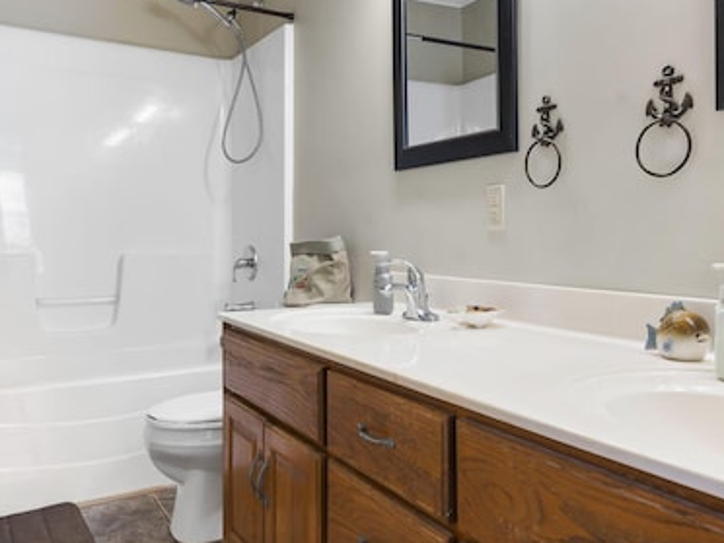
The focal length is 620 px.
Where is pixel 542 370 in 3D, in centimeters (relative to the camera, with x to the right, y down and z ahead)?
(29, 16, 100)

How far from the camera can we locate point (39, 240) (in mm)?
2929

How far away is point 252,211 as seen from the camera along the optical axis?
306 centimetres

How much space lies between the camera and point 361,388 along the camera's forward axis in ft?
3.75

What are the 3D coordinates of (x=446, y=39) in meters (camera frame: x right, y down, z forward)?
(0.25, -0.66, 1.74)

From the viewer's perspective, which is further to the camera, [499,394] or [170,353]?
[170,353]

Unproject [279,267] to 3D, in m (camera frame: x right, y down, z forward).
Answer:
(-0.35, -0.02, 2.74)

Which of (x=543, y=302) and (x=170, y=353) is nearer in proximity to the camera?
(x=543, y=302)

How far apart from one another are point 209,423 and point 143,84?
72.2 inches

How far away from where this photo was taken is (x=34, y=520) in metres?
2.39

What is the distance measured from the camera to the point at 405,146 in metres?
1.93

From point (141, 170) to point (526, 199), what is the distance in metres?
2.23

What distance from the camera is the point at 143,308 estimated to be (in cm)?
312

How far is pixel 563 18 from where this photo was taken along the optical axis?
1.35m

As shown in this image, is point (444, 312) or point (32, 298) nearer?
point (444, 312)

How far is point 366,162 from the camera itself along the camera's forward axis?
2.16 meters

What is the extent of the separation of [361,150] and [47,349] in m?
1.73

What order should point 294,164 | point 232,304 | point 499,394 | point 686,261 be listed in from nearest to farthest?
point 499,394, point 686,261, point 294,164, point 232,304

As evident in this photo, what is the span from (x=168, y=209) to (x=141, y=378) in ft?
2.80

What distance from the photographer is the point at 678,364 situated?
1.01 metres

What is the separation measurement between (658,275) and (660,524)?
682mm

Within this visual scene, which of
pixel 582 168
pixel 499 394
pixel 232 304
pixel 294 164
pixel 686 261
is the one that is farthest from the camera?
pixel 232 304

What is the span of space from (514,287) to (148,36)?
2.45 m
